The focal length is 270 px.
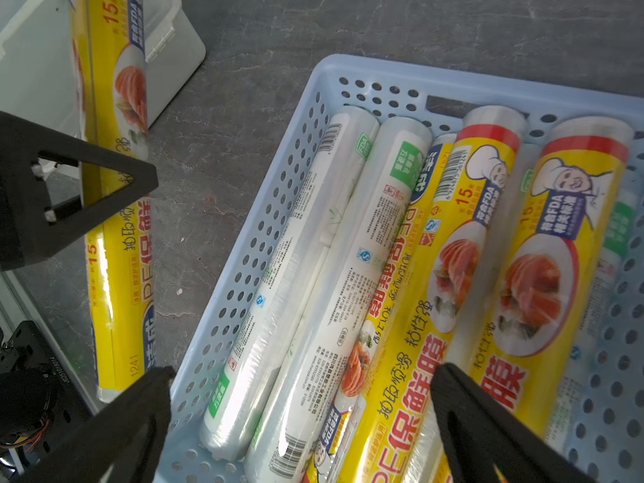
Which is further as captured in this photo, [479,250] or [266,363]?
[266,363]

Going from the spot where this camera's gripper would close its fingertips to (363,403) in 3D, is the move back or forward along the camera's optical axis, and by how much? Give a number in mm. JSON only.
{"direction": "forward", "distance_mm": 83}

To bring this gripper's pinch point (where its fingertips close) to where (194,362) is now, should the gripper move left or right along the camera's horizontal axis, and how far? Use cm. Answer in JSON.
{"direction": "left", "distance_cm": 9.0}

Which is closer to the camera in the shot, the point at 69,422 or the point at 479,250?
the point at 479,250

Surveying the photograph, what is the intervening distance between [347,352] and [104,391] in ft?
0.575

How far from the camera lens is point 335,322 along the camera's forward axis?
215 millimetres

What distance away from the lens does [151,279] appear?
18.7cm

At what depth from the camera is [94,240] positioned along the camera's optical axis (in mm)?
161

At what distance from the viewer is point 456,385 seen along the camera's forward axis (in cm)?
8.5

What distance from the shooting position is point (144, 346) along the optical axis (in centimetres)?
18.4

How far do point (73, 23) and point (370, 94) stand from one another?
0.214 m

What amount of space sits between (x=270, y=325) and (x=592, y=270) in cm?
20.9

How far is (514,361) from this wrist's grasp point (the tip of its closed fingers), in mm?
129

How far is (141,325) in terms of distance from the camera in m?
0.180

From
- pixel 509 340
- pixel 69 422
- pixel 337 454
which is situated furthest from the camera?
pixel 69 422

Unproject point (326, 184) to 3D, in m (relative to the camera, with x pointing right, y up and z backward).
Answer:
(0.003, 0.048, -0.242)

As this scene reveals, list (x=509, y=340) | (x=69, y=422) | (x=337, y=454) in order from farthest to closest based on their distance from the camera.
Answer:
(x=69, y=422) > (x=337, y=454) > (x=509, y=340)

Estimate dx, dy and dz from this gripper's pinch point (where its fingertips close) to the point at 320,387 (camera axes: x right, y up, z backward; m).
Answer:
(0.005, -0.055, -0.114)

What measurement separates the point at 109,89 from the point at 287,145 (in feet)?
0.406

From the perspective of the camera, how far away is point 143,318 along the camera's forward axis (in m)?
0.182

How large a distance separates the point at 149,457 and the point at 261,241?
0.524ft

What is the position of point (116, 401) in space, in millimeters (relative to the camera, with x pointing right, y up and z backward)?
(-59, -43, -74)

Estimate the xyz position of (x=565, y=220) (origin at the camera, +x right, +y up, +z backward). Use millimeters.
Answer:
(139, 11, -168)

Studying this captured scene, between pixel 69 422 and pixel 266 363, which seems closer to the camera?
pixel 266 363

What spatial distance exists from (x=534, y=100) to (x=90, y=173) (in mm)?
287

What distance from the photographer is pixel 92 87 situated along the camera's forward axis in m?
0.152

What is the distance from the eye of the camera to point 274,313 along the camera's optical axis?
8.95 inches
